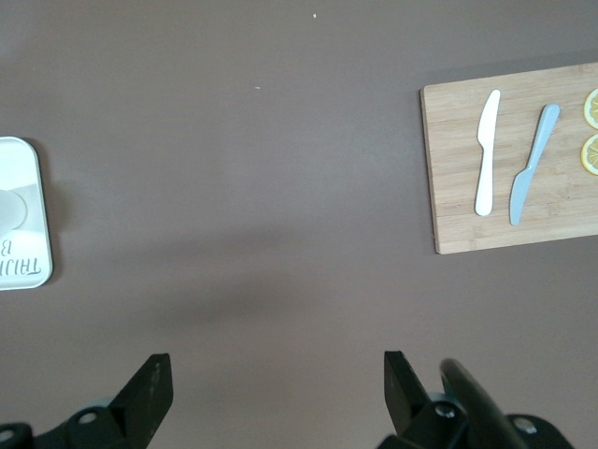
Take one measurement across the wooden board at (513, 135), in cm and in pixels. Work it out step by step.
Real size ≈ 23.7 cm
Edge pixels: (506, 75), (527, 242)
Apparent size = √((527 - 506)² + (242 - 75)²) = 168 px
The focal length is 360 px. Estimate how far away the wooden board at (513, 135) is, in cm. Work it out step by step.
Depth = focal length · real size / apparent size = 360 · 23.7 / 168 = 50.8 cm
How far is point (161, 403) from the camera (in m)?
0.14
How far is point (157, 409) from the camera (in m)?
0.13
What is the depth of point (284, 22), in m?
0.50
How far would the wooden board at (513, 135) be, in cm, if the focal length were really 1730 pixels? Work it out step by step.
Depth = focal length · real size / apparent size = 1730 · 23.7 / 168 = 244.1 cm
